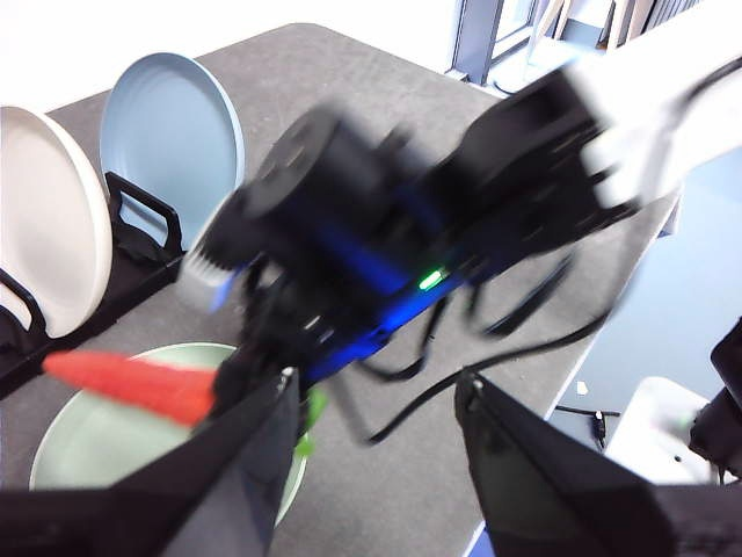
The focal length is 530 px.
For the jaws to reach the stubby orange-red toy carrot, they need to travel 0.10m to the left, 0.08m down and 0.12m forward.
For the jaws to reach the green plate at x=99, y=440, they need to travel 0.22m to the left, 0.19m down and 0.23m forward.
